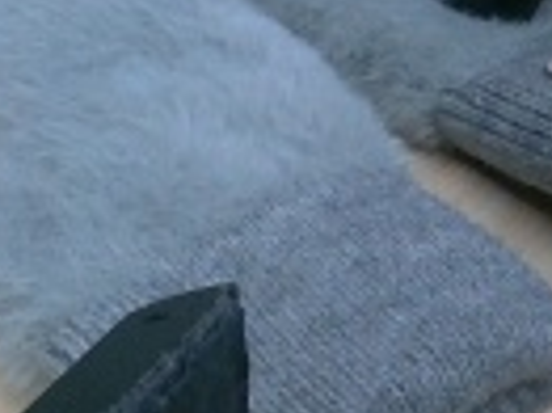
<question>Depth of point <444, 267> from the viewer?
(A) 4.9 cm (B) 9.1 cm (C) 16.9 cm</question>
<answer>(C)</answer>
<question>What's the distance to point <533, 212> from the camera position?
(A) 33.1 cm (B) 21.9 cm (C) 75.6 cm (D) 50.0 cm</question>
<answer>(B)</answer>
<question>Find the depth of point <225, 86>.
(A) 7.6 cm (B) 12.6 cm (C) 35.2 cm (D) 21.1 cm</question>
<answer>(D)</answer>
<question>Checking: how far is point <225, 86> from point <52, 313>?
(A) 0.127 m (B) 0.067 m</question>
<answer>(B)</answer>
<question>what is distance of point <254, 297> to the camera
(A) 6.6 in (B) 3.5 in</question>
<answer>(A)</answer>
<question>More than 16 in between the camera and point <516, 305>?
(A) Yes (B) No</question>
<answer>(B)</answer>
